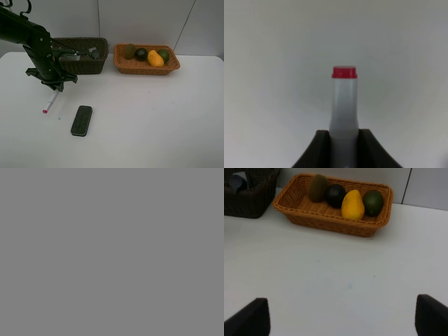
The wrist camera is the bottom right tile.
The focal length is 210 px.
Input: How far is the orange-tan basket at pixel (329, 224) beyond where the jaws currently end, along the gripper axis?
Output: approx. 43.8 cm
